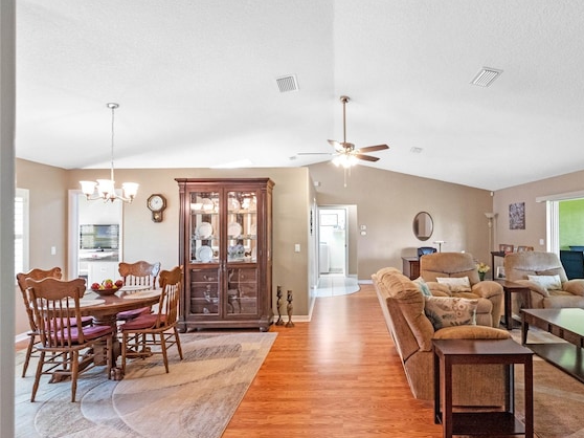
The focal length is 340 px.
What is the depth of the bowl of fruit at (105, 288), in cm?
323.8
